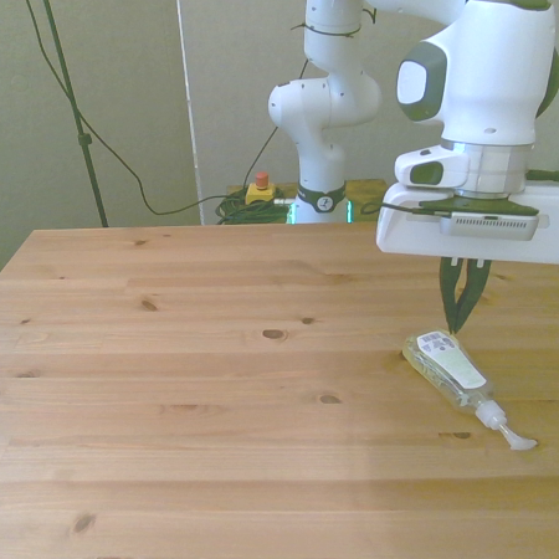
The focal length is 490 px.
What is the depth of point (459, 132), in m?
0.480
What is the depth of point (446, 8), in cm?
64.1
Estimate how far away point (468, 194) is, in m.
0.498
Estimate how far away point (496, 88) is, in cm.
44.6
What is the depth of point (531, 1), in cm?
43.0
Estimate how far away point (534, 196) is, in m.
0.495
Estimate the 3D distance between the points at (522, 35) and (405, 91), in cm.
13.6
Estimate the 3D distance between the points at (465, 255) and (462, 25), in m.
0.231
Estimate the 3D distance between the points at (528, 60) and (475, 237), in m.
0.176
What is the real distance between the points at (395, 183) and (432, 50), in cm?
13.8
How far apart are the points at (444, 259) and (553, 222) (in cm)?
11.0
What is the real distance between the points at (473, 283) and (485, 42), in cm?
24.7
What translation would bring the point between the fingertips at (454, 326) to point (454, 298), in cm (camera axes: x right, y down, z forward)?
-1.0, -3.4, -2.3
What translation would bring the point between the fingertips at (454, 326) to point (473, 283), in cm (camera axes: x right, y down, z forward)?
0.8, -5.1, -3.4
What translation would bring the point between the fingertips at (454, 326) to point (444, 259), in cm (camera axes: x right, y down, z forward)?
-2.6, -7.9, -3.7
